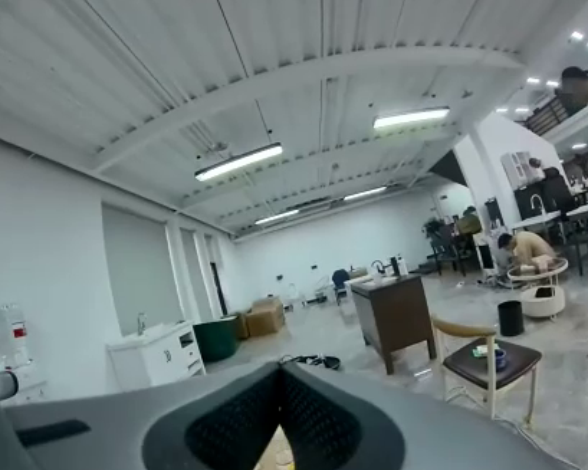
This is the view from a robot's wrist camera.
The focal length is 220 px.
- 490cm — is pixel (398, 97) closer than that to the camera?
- Yes.
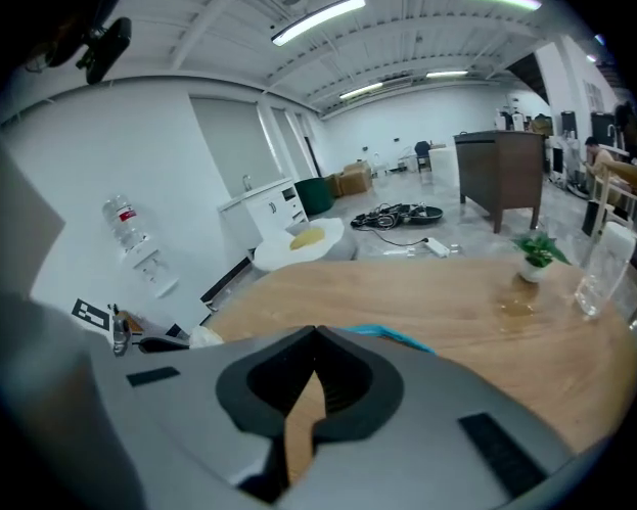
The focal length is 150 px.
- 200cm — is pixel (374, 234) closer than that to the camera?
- Yes.
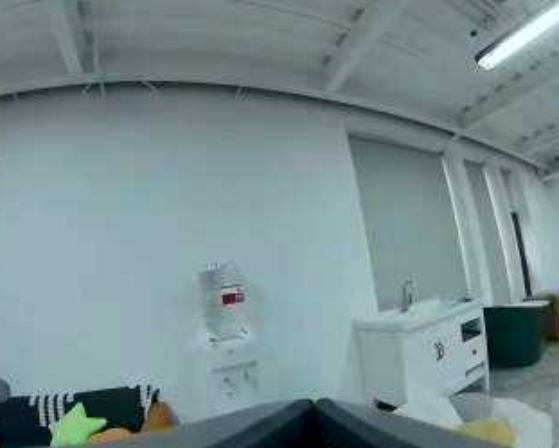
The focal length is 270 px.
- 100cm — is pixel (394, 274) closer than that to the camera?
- No.
